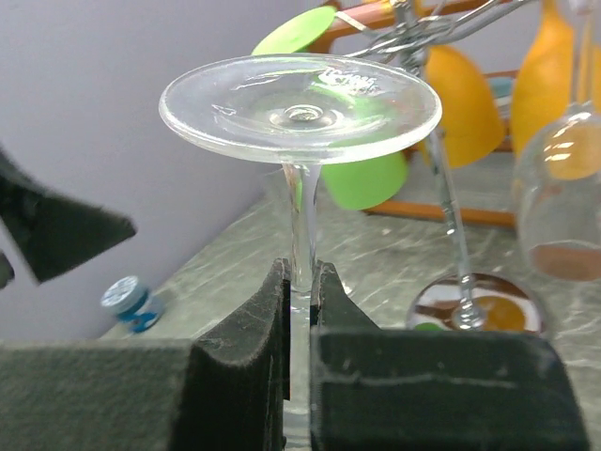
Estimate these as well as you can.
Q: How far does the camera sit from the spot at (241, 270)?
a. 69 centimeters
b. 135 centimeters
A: a
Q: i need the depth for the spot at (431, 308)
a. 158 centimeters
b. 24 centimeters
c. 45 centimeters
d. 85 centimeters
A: c
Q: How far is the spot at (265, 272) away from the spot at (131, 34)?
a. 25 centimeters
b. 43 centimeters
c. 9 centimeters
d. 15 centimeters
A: b
